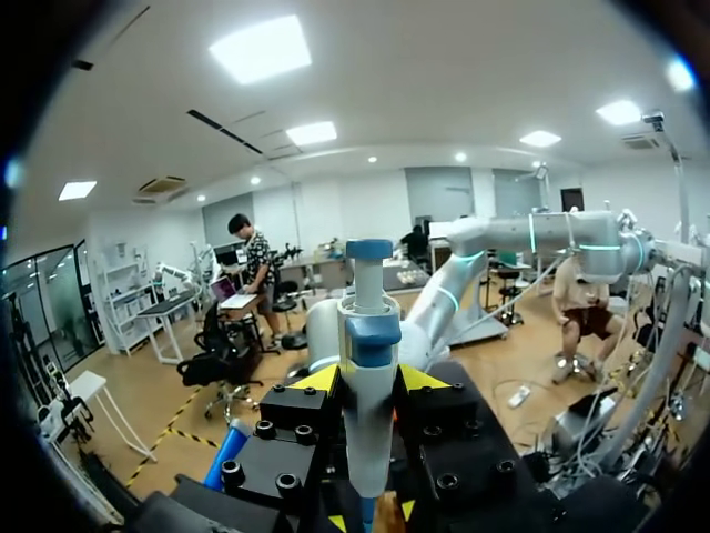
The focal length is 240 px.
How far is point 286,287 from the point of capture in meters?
2.796

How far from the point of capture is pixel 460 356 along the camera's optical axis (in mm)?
2044

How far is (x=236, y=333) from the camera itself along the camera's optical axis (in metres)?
2.385

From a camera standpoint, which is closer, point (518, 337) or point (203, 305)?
point (518, 337)

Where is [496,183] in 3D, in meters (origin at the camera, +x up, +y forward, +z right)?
(2.423, 5.054, 3.354)

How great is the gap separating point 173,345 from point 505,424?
11.393ft

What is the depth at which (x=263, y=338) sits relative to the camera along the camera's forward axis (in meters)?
2.927

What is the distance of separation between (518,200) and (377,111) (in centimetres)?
486.3

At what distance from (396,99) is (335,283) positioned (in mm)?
3003

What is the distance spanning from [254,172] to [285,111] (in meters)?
2.007

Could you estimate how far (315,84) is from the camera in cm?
153.9

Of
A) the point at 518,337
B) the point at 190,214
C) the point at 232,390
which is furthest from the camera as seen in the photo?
the point at 190,214

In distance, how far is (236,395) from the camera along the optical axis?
1658 mm

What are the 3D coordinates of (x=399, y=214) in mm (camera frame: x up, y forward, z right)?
(1450, 5259, 778)

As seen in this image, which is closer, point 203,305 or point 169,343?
point 203,305

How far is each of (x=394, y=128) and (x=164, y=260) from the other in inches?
206.31

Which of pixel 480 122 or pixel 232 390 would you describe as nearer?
pixel 232 390

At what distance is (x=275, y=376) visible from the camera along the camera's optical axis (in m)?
2.070

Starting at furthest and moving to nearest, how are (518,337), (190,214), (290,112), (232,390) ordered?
(190,214) > (518,337) > (290,112) > (232,390)

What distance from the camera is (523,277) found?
390.9 cm

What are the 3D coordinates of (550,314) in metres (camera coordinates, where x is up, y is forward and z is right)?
(-0.497, 2.429, 2.485)

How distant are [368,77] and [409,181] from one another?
12.250 feet

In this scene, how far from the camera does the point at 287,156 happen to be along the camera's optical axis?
11.118 ft
